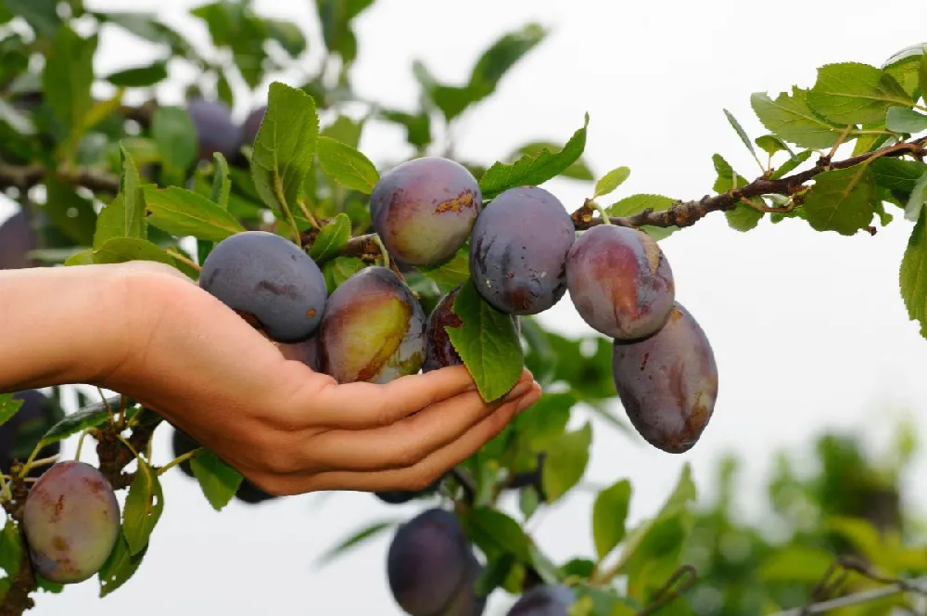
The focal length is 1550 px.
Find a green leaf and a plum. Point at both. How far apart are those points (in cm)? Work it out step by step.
Green leaf: pixel (285, 147), depth ≈ 62.0 cm
Plum: pixel (667, 381), depth ≈ 59.5 cm
Gap across the image ≈ 17.6 cm
Depth gap = 62.0 − 59.5 = 2.5 cm
Total distance = √(gap across the image² + depth gap²) = √(17.6² + 2.5²) = 17.8 cm
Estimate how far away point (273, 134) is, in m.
0.617
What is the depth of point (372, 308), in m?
0.591
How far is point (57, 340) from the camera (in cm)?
56.1
